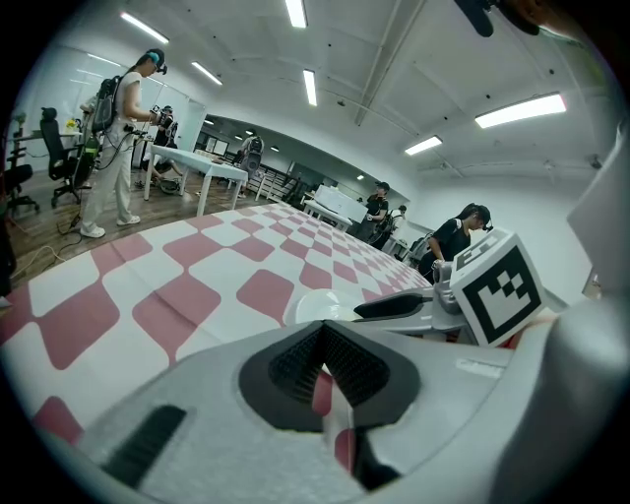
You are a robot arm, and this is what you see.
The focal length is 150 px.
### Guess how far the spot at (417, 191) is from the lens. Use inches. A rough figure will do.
160 inches

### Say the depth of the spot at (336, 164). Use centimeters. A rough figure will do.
430 centimeters

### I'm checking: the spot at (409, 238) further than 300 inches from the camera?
no

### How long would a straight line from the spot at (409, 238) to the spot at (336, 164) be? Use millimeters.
3168 millimeters

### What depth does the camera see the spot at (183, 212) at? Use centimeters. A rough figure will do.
157 centimeters

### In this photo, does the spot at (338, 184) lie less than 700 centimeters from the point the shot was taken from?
yes

